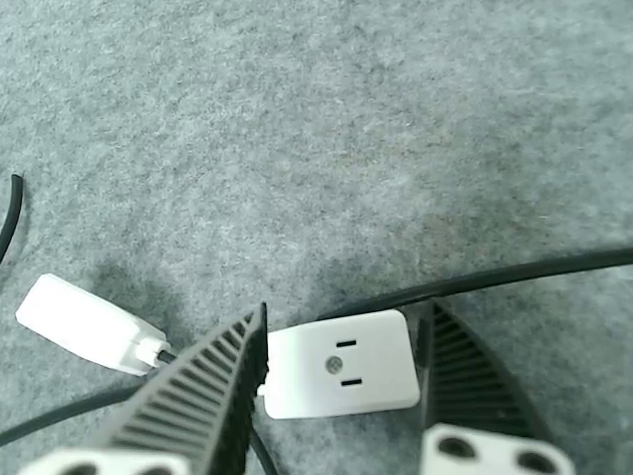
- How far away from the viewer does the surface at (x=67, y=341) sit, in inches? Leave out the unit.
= 6.3
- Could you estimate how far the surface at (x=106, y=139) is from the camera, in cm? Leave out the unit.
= 23.1
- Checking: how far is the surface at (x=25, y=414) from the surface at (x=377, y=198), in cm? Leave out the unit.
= 17.1
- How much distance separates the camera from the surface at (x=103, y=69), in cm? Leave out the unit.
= 25.1
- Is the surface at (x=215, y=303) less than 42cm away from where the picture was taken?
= Yes.
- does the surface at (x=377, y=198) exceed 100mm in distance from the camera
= Yes.
